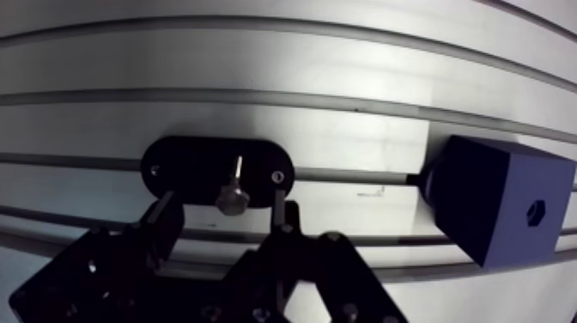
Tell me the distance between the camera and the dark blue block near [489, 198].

It's about 0.174 meters away.

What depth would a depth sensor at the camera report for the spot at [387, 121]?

Depth: 0.219 meters.

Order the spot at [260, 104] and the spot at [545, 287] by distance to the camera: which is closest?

Going with the spot at [260, 104].

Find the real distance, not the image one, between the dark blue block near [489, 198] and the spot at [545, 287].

My estimate is 0.215 meters.

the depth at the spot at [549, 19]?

0.202 meters or so.

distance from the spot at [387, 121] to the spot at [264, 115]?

I'd say 0.085 meters.

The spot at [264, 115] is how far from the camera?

It's 0.215 meters away.

